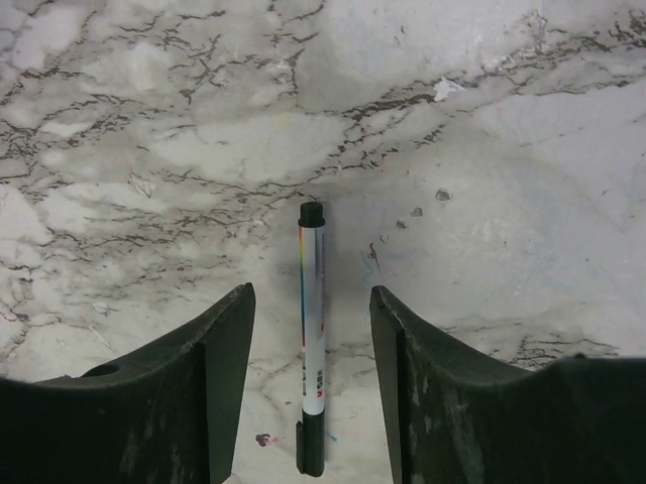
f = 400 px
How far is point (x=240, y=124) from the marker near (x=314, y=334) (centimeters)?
9.0

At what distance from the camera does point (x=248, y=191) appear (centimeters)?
15.7

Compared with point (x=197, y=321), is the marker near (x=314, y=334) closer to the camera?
no

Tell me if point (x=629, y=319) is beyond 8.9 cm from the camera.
yes

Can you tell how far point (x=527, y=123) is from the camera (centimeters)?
13.6

